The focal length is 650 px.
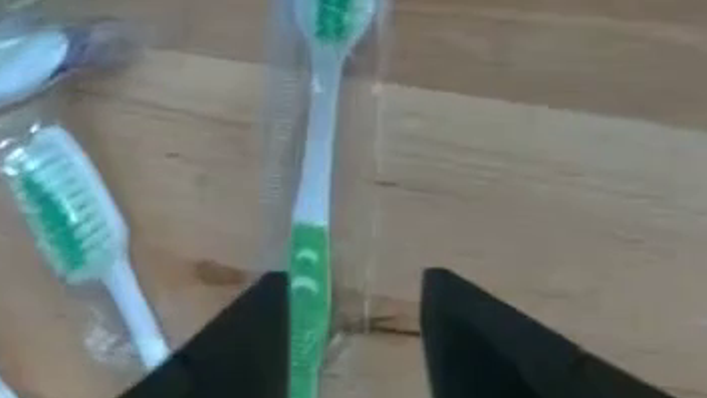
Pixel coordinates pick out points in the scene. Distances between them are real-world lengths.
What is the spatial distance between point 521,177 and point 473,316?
0.05 m

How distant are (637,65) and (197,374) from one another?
0.09 m

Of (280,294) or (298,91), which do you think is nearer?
(280,294)

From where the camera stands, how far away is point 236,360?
0.07 metres

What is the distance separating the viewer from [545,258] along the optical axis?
0.13m

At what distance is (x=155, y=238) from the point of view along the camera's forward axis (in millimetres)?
138

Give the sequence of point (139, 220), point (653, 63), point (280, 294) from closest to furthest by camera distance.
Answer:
point (280, 294) < point (653, 63) < point (139, 220)

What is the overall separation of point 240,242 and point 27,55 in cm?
5.7

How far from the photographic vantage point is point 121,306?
0.14 m

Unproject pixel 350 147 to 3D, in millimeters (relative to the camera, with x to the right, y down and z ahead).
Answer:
(-1, -10, 127)

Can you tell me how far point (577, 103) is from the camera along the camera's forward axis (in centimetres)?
12.0

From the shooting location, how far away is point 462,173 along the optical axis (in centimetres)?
12.6

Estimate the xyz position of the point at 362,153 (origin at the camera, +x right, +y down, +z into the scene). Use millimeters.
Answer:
(1, -9, 127)

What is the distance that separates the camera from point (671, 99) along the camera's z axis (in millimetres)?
118

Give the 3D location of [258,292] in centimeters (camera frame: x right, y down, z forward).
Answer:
(-1.4, 1.3, 9.3)

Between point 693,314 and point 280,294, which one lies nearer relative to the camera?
point 280,294

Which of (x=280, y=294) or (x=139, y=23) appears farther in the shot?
(x=139, y=23)

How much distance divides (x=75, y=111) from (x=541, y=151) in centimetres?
9.3

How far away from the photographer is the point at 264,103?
0.13 m

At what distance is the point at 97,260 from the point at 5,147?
3.3 cm

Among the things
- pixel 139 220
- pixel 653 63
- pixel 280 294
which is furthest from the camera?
pixel 139 220

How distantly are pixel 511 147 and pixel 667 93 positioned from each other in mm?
28

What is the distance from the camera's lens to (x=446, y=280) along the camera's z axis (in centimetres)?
10.0
